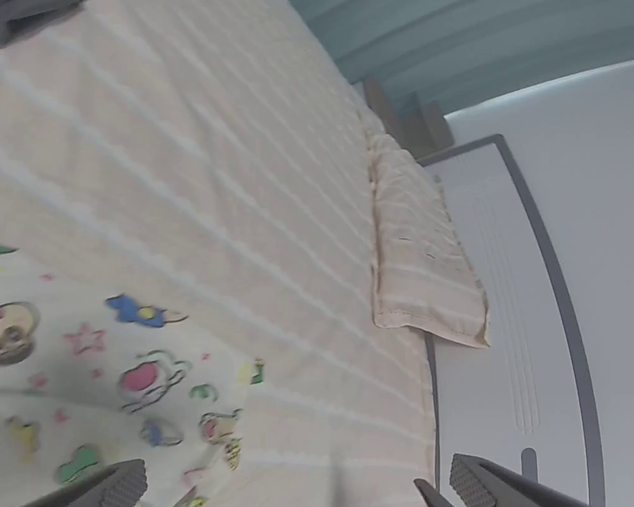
- How far away does point (211,176) sit from the point where this was shot, in mm?
- around 378 millimetres
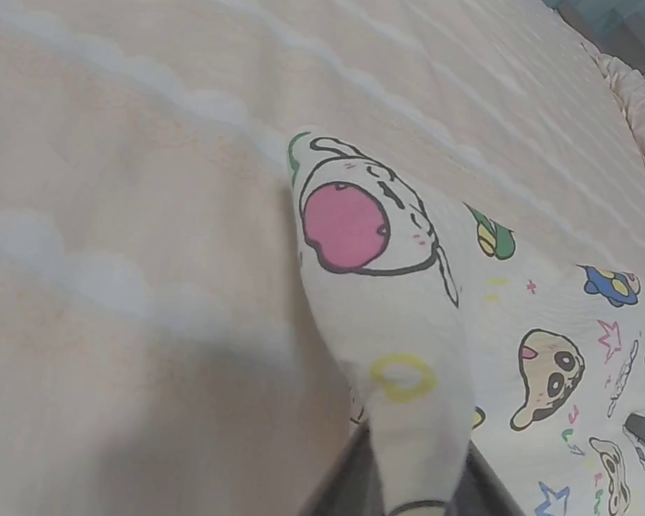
- How far away does point (278,269) sit from the point where this was shot, in mm?
- around 130 millimetres
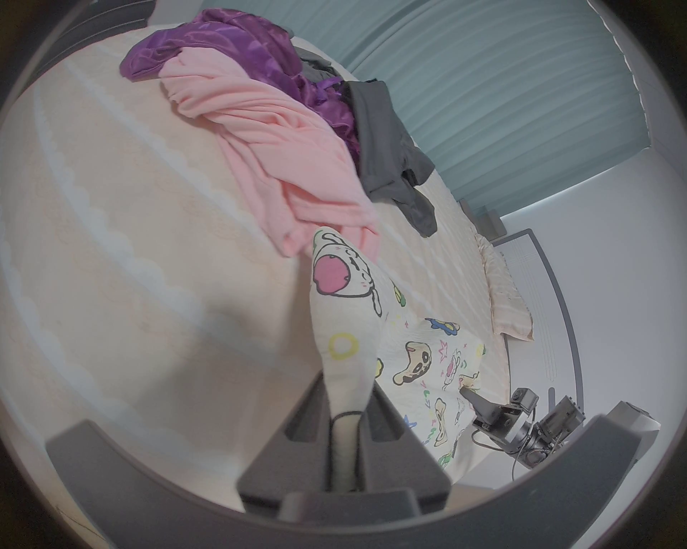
- How far away does point (230,125) sit from the point where this was shot, in mm?
- around 118 millimetres
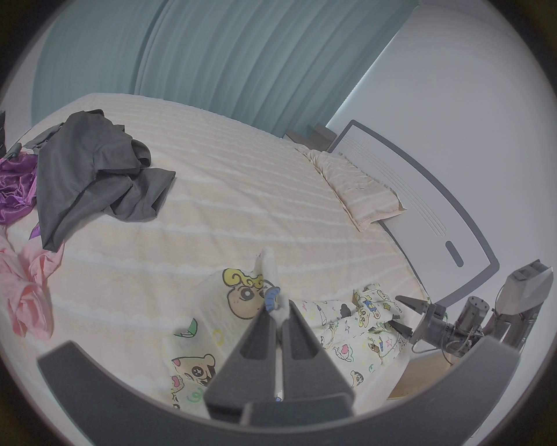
- How far away does point (331,154) sit from the point where this was shot, in mm?
- around 1035 millimetres
